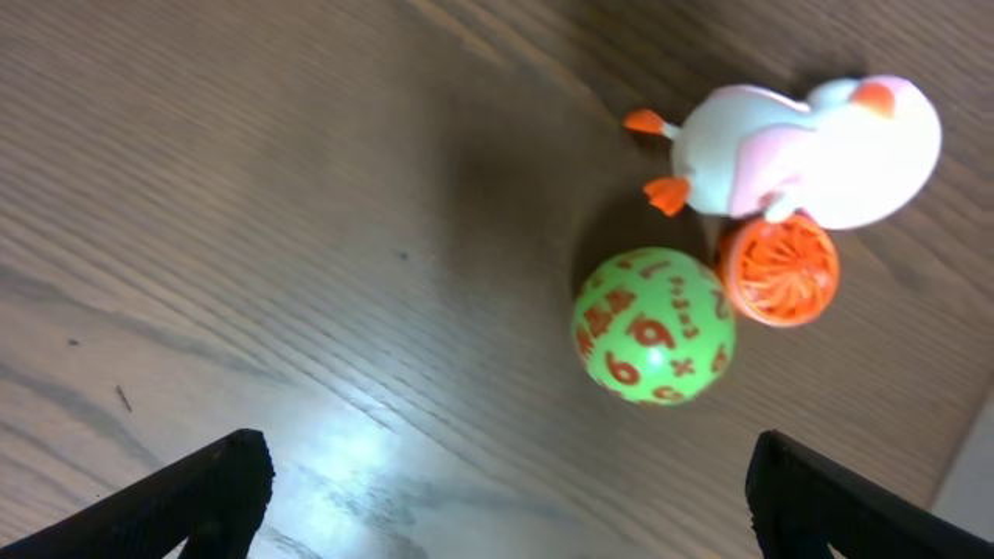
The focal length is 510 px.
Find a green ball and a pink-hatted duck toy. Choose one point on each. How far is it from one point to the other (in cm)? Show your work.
Green ball: pixel (654, 315), depth ≈ 18.6 cm
Pink-hatted duck toy: pixel (830, 156), depth ≈ 20.7 cm
Difference in the image plane ≈ 10.3 cm
Depth difference = 20.7 - 18.6 = 2.1 cm
Distance = √(difference in the image plane² + depth difference²) = √(10.3² + 2.1²) = 10.5 cm
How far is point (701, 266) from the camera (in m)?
0.203
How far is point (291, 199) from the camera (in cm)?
23.8
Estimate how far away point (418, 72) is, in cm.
24.0
